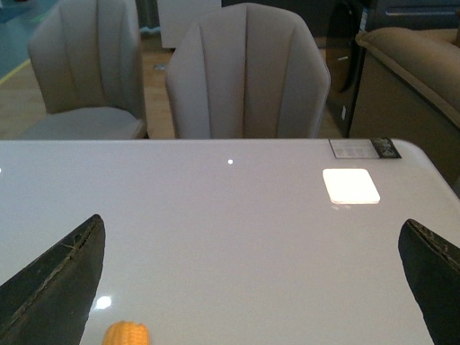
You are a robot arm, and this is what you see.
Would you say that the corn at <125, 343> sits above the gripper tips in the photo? no
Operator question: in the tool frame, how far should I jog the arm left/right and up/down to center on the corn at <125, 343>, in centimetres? 10.7 cm left, 28.1 cm down
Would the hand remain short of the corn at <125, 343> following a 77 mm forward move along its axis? yes
